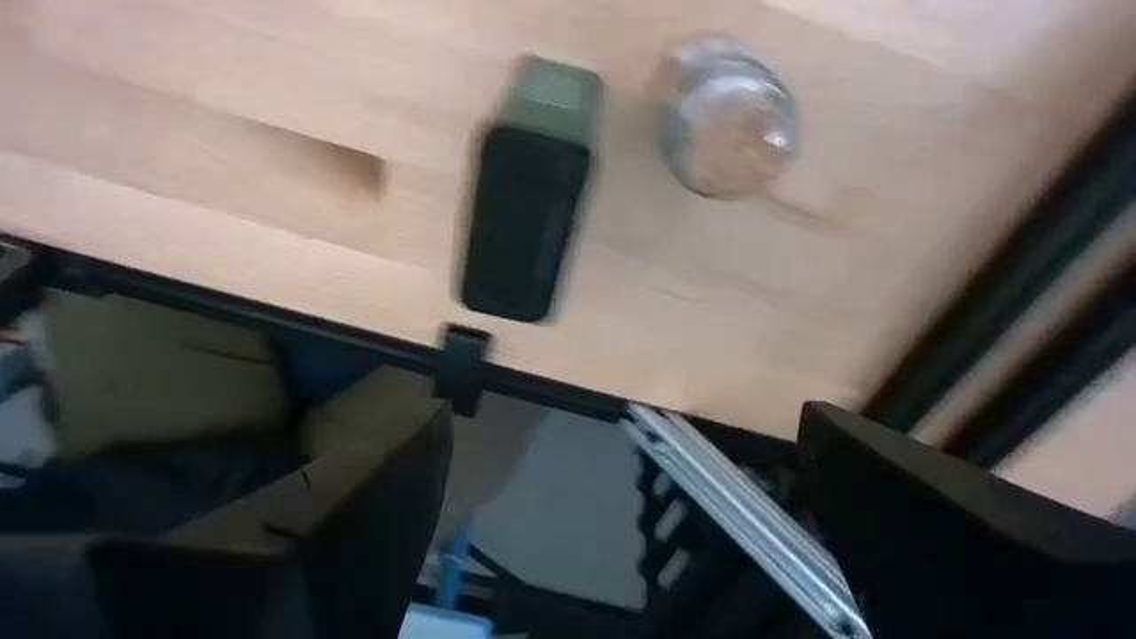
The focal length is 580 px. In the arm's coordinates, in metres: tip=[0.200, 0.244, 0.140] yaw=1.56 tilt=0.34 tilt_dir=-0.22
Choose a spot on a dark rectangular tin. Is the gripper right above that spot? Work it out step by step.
Dark rectangular tin: at (529, 212)
Where the gripper would land: (628, 131)
Error right in the image ≈ -0.026 m
Error up in the image ≈ 0.009 m (measured in the arm's xy plane; from this camera angle, the point appears below the landing spot)
Image right, in the arm's axes = (cos(yaw), sin(yaw)) = (cos(1.56), sin(1.56)) = (0.011, 1.000)
Image up, in the arm's axes = (-sin(yaw), cos(yaw)) = (-1.000, 0.011)
Move = error right * image right + error up * image up = -0.026 * (0.011, 1.000) + 0.009 * (-1.000, 0.011) = (-0.009, -0.026) m
Target = tip + move = (0.200, 0.244) + (-0.009, -0.026) = (0.191, 0.218) m
Length of the move = sqrt((-0.009)^2 + (-0.026)^2) = 0.028 m
Lined up (within 0.02 m)? 0.028 >= 0.02, so no
